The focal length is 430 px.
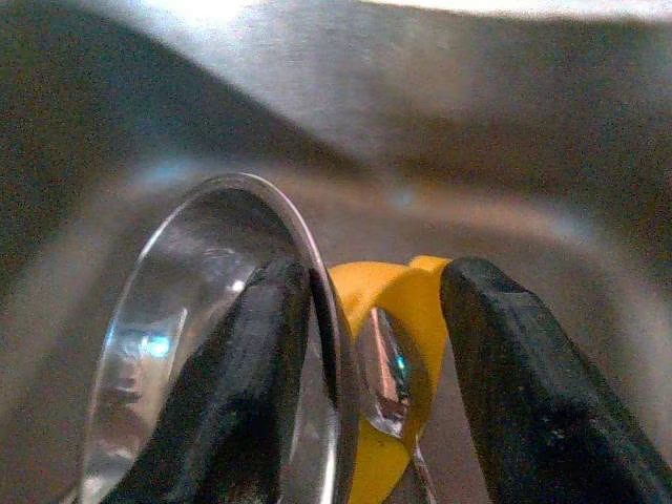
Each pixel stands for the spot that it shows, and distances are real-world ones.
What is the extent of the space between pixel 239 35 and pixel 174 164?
0.11 metres

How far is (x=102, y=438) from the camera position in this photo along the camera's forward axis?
0.17 m

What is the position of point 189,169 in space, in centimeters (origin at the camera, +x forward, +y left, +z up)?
(29.8, 10.3, 5.3)

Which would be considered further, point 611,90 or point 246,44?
point 246,44

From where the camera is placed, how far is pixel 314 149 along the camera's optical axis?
269mm

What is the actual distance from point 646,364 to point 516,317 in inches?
7.54

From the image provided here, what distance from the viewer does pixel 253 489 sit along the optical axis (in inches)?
2.38

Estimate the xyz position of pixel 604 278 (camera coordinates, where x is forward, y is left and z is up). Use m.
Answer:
(0.232, -0.151, -0.019)

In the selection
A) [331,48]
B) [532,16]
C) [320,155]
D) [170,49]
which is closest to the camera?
[532,16]

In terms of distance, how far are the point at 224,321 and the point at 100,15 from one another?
0.764 ft

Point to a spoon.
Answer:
(395, 362)

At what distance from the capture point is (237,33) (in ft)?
0.72

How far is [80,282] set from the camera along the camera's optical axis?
0.881ft

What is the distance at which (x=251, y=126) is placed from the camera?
26.7 centimetres

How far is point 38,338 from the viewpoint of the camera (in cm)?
24.8

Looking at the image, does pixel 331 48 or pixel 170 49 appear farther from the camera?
pixel 170 49

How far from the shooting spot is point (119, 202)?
29.3cm
